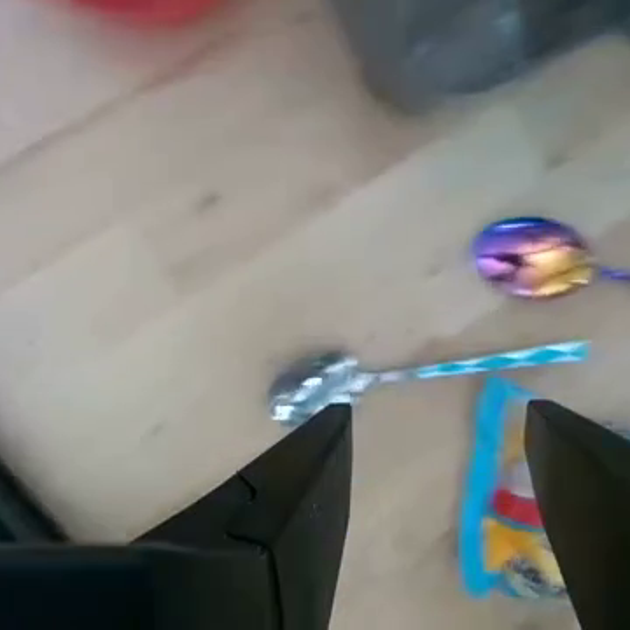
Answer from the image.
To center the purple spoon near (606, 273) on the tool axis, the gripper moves 11.7 centimeters right and 3.0 centimeters down.
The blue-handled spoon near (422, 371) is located 19.6 centimeters from the end effector's fingertips.
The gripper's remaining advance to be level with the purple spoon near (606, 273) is 21.8 centimeters.
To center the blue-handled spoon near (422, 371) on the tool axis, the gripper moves 1.1 centimeters right and 7.4 centimeters down.
